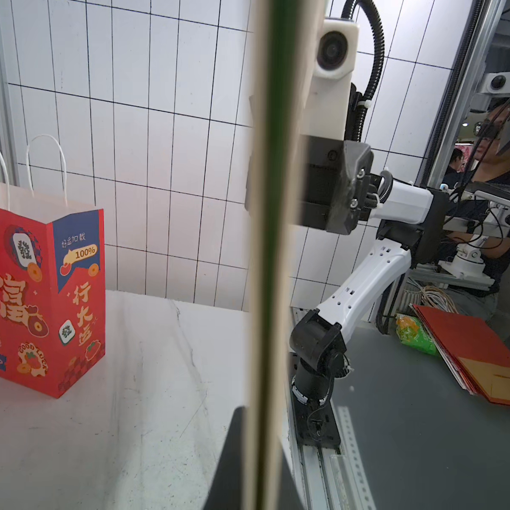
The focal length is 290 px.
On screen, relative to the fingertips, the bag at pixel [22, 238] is higher.
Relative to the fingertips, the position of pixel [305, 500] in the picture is lower.
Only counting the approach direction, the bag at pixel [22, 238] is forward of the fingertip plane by 28.0 cm.
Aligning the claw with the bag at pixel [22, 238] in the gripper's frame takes 28.6 cm left and 6.0 cm down.
